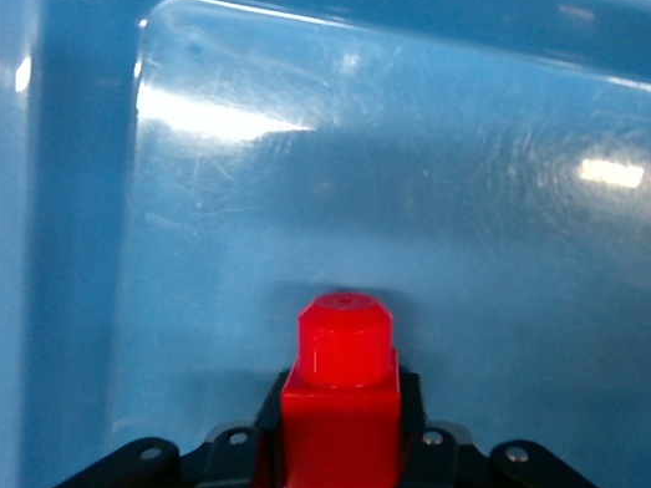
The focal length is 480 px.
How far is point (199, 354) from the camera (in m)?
0.159
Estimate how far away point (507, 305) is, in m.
0.160
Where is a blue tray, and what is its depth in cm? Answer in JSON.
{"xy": [502, 133], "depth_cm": 14.9}
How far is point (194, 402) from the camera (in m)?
0.162
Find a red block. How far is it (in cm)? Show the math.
Location: (341, 395)
Opposite edges: (281, 404), (400, 404)
Apparent size = 400 - 281 = 119 px
Actual size ≈ 3.2 cm
Depth = focal length · actual size / apparent size = 480 · 3.2 / 119 = 12.9 cm
